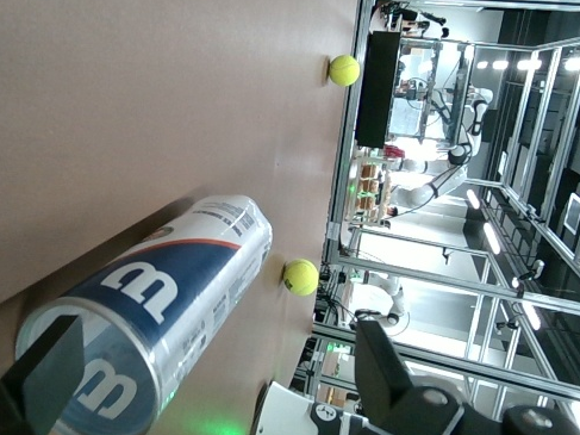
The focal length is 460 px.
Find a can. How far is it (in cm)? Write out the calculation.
Location: (151, 311)
Edges: (117, 259), (190, 368)
Span in the image = sqrt((190 - 117)^2 + (368 - 259)^2) = 131 px
Physical span: about 6.9 cm
Depth = focal length * physical span / span in the image = 460 * 6.9 / 131 = 24.2 cm
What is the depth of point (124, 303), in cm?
21.6
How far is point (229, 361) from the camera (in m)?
0.584
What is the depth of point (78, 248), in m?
0.248
